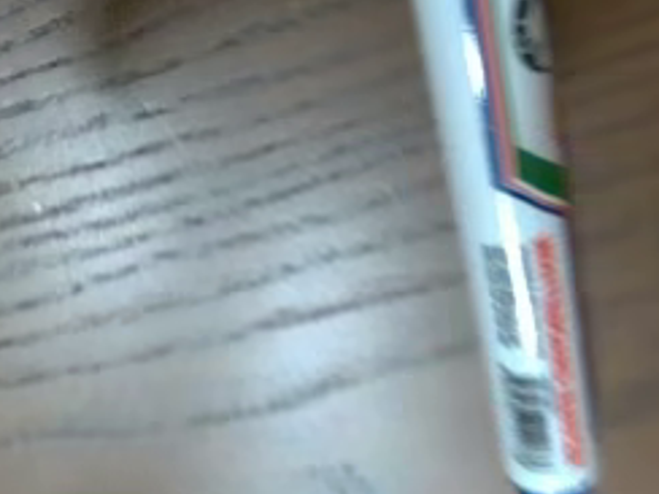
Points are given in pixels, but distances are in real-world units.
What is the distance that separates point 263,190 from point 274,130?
1.0cm

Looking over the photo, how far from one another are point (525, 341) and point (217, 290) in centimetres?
4.9

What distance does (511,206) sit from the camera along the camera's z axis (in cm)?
11.9

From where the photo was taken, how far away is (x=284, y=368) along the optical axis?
0.154 meters

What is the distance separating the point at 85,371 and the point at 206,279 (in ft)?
0.102

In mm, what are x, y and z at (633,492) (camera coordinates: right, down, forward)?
(56, 46, 171)

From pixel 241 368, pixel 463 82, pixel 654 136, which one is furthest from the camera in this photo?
pixel 241 368

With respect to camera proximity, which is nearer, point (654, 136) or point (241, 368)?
point (654, 136)

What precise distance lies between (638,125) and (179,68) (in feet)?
0.214

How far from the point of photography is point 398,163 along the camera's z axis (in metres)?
0.132

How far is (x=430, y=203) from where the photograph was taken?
136mm

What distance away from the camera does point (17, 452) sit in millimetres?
164

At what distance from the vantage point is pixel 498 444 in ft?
0.537

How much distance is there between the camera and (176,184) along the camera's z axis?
0.133 meters

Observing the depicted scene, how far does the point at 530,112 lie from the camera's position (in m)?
0.112

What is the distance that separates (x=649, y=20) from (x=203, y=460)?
4.19 inches

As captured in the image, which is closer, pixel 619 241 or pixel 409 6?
pixel 409 6

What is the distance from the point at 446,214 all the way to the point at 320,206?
1.9 cm

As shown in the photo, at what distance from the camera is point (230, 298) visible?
0.476ft

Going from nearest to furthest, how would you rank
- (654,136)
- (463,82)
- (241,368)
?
(463,82) < (654,136) < (241,368)

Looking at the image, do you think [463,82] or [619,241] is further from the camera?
[619,241]

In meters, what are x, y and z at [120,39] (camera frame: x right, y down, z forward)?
(-0.029, -0.029, 0.121)

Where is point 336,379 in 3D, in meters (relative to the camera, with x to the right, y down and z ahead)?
(0.001, 0.023, 0.155)
